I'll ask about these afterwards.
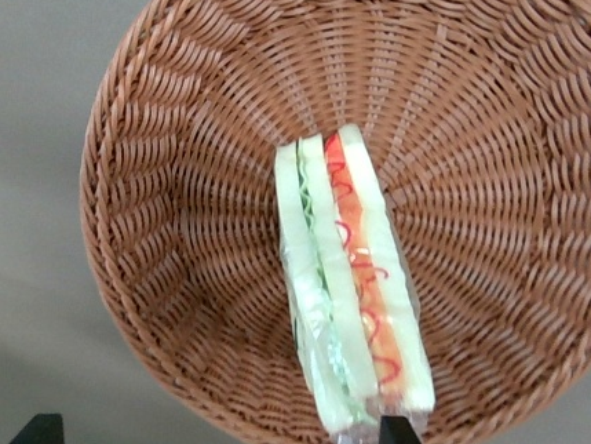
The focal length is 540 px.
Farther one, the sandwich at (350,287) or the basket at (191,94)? The basket.
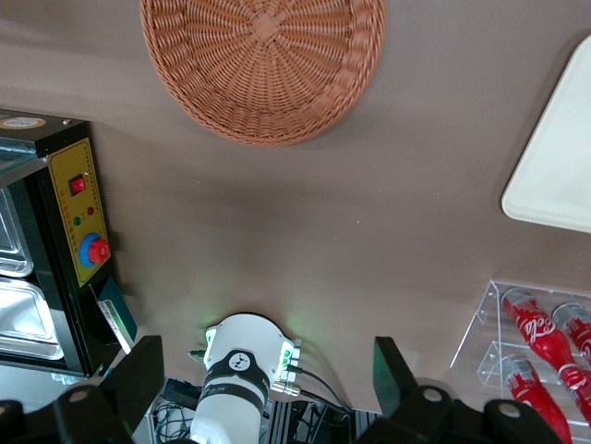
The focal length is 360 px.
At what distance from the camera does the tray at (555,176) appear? 53.2cm.
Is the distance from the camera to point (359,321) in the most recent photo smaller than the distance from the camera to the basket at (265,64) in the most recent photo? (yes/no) No.
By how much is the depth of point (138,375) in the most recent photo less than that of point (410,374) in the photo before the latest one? 9.3cm.
